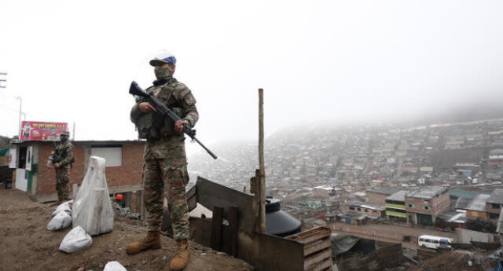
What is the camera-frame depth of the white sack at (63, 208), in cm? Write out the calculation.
Opposite edges: (52, 213), (71, 209)
Physical size parallel to the image plane ≈ 36.1 cm
Size in the image = √((71 − 52)² + (213 − 209)²) = 19 px
Focal length ≈ 240 px
Depth = focal length × physical size ÷ size in the image = 240 × 36.1 ÷ 19 = 456.0 cm
